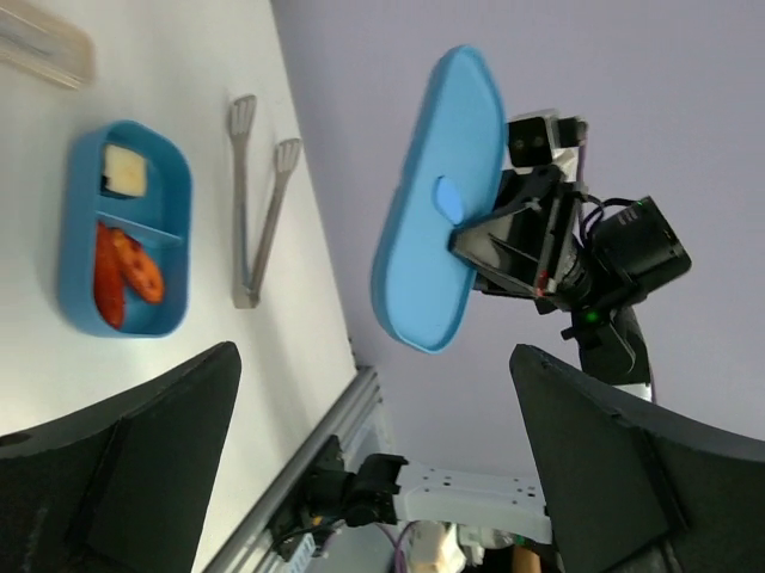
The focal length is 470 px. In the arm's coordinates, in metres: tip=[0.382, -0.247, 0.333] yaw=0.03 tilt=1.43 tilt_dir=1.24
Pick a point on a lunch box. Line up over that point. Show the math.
Lunch box: pixel (126, 227)
Spot straight below the gripper: left of the picture
Error right in the picture: about 0.122 m
Error up in the picture: about 0.153 m
Picture right, in the arm's axes = (cos(yaw), sin(yaw)) = (cos(0.03), sin(0.03)) = (1.000, 0.030)
Picture up, in the arm's axes = (-sin(yaw), cos(yaw)) = (-0.030, 1.000)
Move = error right * picture right + error up * picture up = 0.122 * (1.000, 0.030) + 0.153 * (-0.030, 1.000) = (0.117, 0.157) m
New position = tip + move = (0.382, -0.247) + (0.117, 0.157) = (0.499, -0.090) m
Length of the move = sqrt(0.117^2 + 0.157^2) = 0.196 m
Lined up before moving (within 0.02 m)? 0.196 >= 0.02, so no
